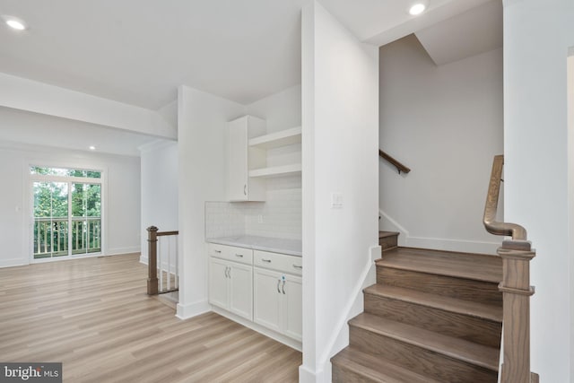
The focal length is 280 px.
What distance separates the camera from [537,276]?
1.60 metres

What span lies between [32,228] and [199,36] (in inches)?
272

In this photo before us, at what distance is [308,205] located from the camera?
2041 mm

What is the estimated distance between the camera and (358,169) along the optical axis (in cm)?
247

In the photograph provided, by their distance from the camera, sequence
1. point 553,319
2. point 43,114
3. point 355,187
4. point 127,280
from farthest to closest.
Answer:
point 127,280 → point 43,114 → point 355,187 → point 553,319

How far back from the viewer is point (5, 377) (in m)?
2.26

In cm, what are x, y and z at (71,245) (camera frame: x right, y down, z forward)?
(-541, 135, 709)

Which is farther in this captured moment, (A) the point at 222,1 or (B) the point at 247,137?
(B) the point at 247,137

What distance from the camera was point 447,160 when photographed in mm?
3334

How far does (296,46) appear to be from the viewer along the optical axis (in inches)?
102

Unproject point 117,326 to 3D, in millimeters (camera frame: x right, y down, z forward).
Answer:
(-1888, 1505, 3141)

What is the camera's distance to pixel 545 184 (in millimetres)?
1591

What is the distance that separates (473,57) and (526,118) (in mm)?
1928

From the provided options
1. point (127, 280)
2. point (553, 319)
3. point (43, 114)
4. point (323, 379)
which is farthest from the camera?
point (127, 280)

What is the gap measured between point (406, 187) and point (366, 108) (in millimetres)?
1527

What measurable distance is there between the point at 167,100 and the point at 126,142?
10.4 feet

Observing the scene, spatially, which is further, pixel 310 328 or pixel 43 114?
pixel 43 114

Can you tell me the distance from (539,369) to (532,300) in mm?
360

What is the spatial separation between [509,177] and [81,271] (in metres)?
7.12

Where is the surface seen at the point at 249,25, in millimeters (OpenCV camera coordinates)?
(-303, -1349, 2299)

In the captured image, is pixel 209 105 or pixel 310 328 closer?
pixel 310 328

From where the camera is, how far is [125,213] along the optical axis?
784 cm

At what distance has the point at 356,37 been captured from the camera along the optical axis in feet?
8.08
